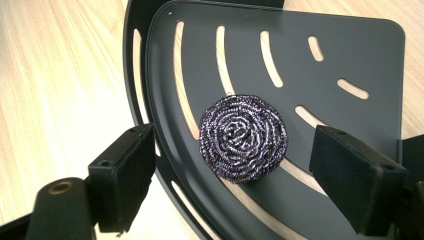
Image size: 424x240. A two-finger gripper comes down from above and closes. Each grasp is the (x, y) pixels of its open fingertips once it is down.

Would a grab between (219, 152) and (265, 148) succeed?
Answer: No

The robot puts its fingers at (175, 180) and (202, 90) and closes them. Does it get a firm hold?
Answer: No

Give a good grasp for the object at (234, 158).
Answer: [[191, 146], [295, 138]]

